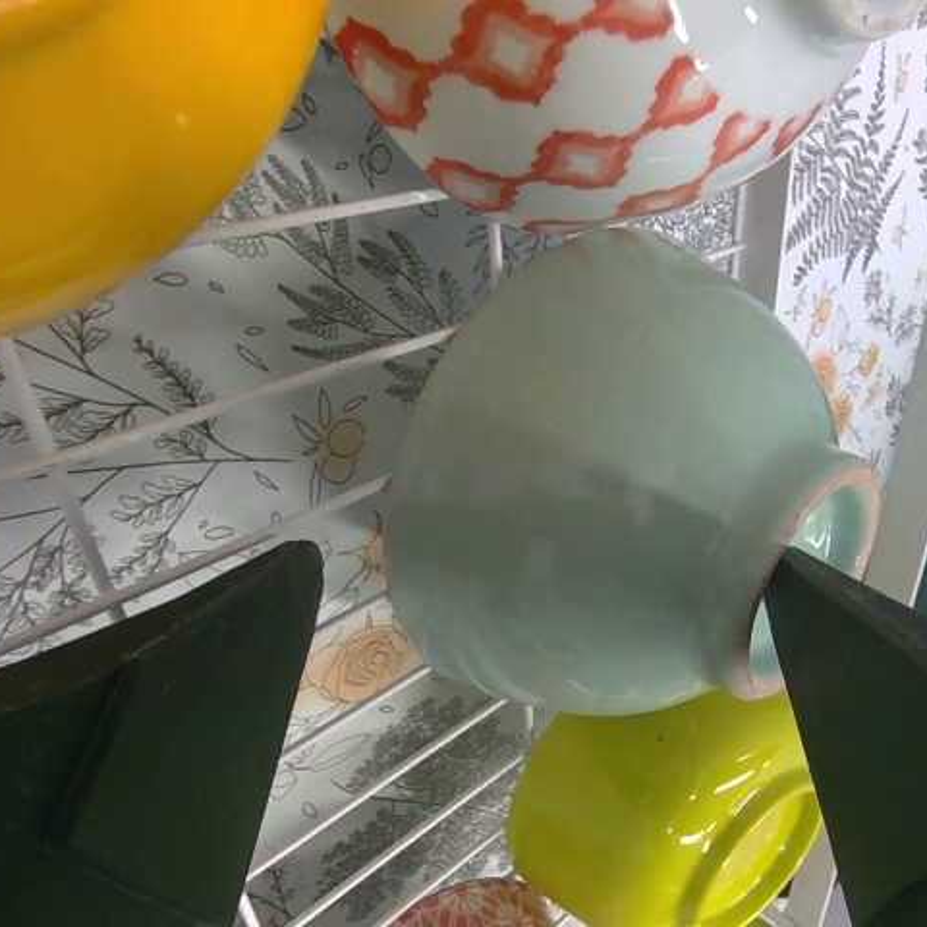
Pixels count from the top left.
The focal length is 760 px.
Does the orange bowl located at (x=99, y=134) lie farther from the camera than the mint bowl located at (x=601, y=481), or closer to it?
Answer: closer
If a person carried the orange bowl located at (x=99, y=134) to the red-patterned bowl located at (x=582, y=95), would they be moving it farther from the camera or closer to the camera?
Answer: farther
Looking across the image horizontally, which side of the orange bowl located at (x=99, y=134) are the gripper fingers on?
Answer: right
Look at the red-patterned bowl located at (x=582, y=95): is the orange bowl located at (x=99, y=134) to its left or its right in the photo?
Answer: left
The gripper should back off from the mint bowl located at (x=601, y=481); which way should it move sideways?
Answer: left
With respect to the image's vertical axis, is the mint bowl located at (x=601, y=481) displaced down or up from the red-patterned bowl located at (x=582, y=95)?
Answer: down
